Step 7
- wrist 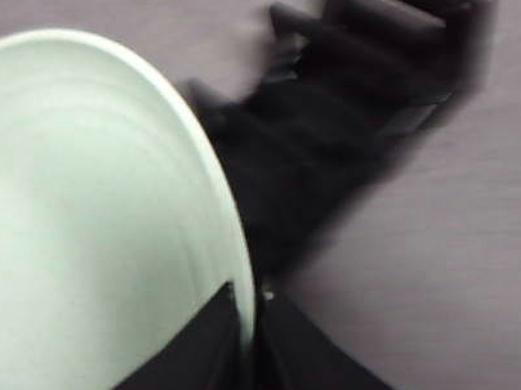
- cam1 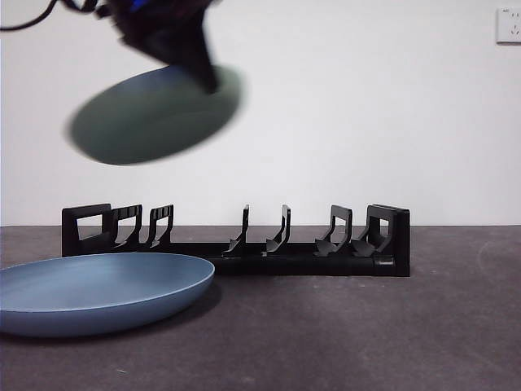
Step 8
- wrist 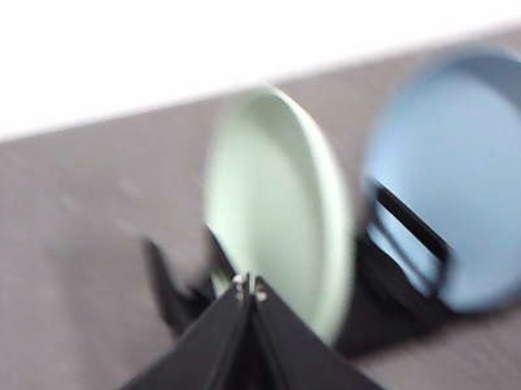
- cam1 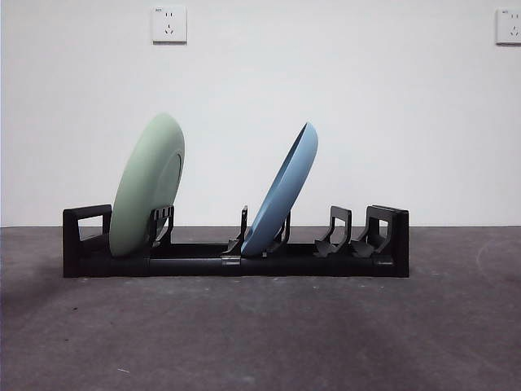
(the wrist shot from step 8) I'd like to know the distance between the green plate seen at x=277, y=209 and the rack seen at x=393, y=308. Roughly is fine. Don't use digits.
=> Thirteen centimetres.
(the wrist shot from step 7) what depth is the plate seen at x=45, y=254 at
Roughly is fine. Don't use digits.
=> Eighteen centimetres.
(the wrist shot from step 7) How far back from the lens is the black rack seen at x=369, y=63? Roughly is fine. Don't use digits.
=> Thirty-four centimetres.
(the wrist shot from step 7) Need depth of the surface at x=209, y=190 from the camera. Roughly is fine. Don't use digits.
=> Fourteen centimetres.
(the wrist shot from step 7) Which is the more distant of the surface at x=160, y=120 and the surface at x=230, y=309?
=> The surface at x=160, y=120.
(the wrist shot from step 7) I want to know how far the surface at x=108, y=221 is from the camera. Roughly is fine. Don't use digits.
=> Seventeen centimetres.
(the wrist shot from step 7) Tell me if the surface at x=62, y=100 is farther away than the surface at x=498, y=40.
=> No.
